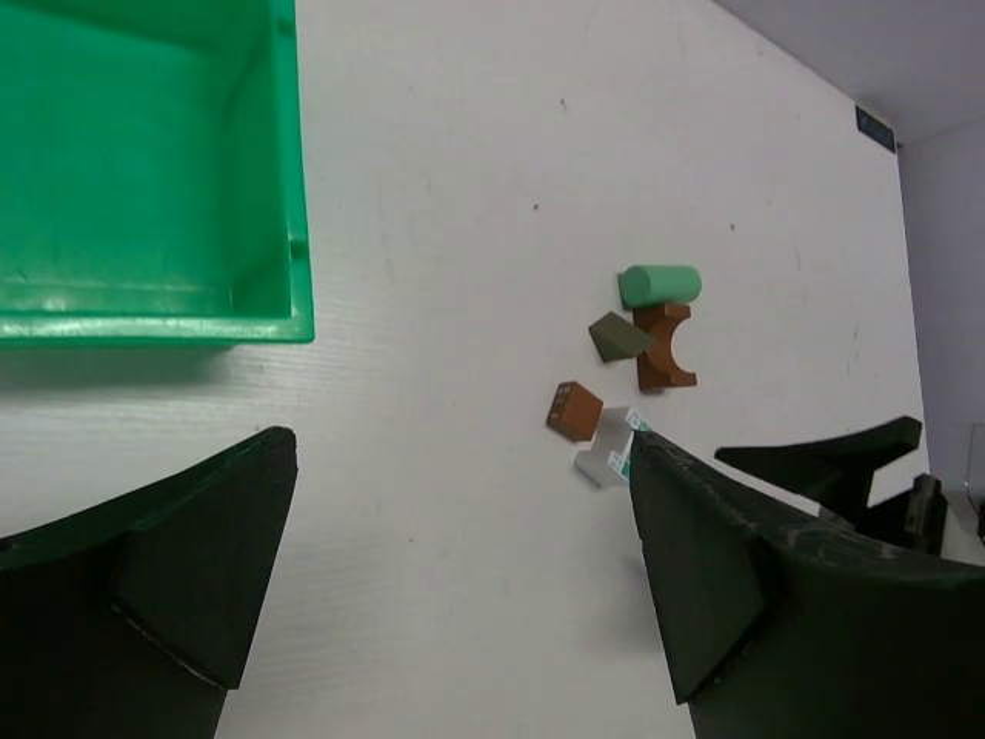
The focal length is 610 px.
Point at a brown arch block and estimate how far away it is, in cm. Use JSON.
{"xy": [657, 370], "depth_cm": 42.9}
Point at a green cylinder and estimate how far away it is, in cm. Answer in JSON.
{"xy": [648, 285], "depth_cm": 42.2}
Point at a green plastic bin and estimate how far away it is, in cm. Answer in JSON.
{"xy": [156, 222], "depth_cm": 27.1}
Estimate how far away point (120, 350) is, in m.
0.26
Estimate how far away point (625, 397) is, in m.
0.43
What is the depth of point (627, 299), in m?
0.44
